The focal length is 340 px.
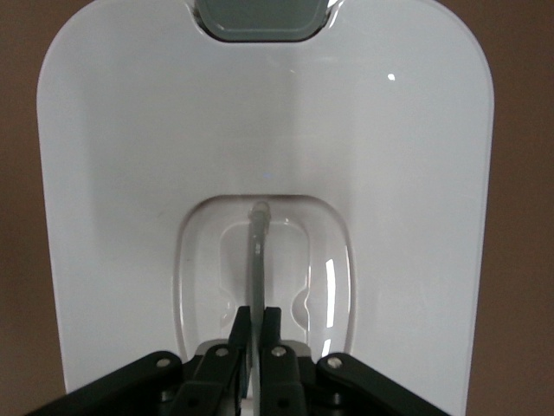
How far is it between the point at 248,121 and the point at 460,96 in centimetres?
11.1

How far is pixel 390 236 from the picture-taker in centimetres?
18.5

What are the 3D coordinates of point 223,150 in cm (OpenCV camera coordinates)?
(-3.0, -3.2, 17.7)

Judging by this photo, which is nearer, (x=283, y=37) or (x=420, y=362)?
(x=283, y=37)

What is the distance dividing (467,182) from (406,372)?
117 mm

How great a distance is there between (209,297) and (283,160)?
88 millimetres

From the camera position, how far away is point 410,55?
0.547ft

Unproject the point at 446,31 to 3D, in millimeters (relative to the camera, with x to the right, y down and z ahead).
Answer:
(82, -89, 164)

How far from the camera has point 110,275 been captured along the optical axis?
7.51 inches

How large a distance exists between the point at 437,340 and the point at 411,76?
15.0cm

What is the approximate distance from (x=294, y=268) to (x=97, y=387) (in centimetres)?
11.0

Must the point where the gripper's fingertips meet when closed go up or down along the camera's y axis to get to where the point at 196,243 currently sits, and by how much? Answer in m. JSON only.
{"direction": "up", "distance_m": 0.045}

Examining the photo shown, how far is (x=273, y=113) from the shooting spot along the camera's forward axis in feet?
0.571

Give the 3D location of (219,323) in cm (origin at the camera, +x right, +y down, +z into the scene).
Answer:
(-3.5, 6.4, 19.3)

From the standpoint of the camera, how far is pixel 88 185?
0.184 metres

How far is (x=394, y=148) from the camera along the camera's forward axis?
0.580 feet

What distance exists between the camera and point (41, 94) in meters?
0.177

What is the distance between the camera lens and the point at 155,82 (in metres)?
0.173

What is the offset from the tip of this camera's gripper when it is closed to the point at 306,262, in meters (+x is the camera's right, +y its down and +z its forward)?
(0.025, -0.034, 0.023)

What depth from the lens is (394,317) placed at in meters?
0.193

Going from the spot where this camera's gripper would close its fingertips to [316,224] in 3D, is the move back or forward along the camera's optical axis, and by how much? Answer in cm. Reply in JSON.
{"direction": "forward", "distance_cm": 2.1}

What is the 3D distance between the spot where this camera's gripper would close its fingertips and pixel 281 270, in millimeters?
39

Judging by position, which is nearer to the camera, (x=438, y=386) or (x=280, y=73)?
(x=280, y=73)

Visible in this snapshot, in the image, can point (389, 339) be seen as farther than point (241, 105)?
Yes

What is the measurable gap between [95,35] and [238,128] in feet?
0.283
